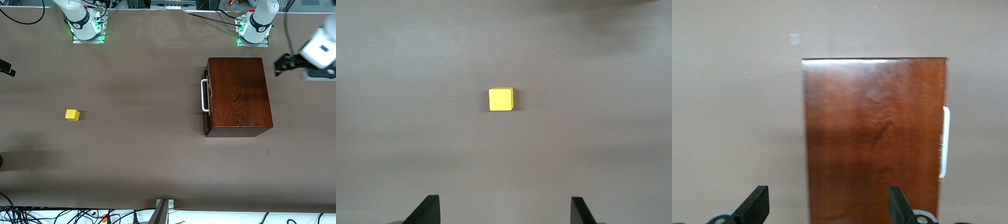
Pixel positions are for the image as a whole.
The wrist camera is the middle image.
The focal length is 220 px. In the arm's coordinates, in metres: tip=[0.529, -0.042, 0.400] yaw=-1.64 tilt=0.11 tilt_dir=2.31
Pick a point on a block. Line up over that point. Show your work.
Block: at (500, 99)
Spot straight below the gripper: (528, 113)
Gap right in the image ≈ -0.061 m
Gap up in the image ≈ 0.040 m
Image right, in the arm's axes = (cos(yaw), sin(yaw)) = (cos(-1.64), sin(-1.64)) = (-0.069, -0.998)
Image up, in the arm's axes = (-sin(yaw), cos(yaw)) = (0.998, -0.069)
Move = gap right × image right + gap up × image up = -0.061 × (-0.069, -0.998) + 0.040 × (0.998, -0.069) = (0.044, 0.058) m
Target = tip + move = (0.529, -0.042) + (0.044, 0.058) = (0.573, 0.016) m
Length of the move = √(0.044² + 0.058²) = 0.073 m
Lined up before moving (within 0.02 m)? 0.073 ≥ 0.02, so no
